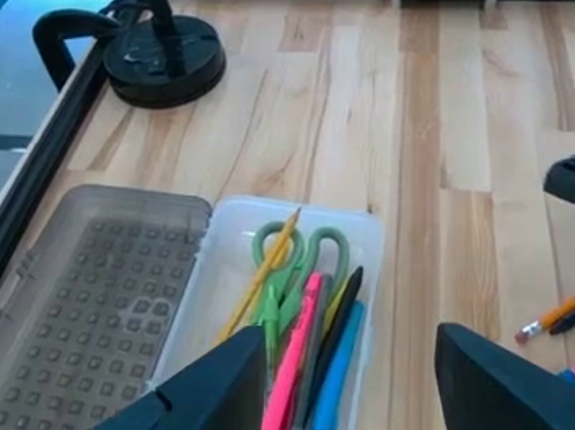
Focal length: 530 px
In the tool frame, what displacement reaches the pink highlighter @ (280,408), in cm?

In the end effector's own frame, reaching the pink highlighter @ (280,408) takes a move of 2.6 cm to the left, 14.1 cm down and 17.7 cm forward.

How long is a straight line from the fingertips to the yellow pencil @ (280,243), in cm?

The fingertips are 29.8 cm from the yellow pencil @ (280,243).

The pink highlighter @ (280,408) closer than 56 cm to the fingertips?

yes

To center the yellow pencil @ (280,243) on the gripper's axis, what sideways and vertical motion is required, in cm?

The in-plane displacement from the gripper axis to the yellow pencil @ (280,243) amounts to 3.0 cm to the left and 7.1 cm down.

